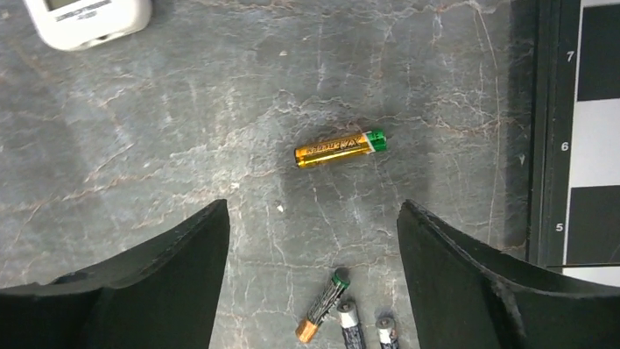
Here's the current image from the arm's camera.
fingertip-to-gold battery seen at (364, 143) distance (cm) ... 4.1
